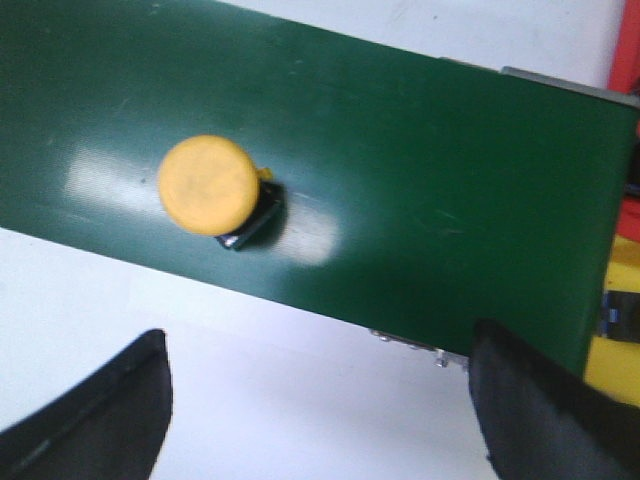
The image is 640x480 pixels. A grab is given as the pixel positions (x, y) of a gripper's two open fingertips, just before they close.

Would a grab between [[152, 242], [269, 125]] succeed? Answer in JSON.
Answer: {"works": true}

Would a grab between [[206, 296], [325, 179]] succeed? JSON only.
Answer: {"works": false, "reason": "slips"}

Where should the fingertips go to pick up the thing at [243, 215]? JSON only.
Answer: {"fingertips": [[185, 253], [258, 134]]}

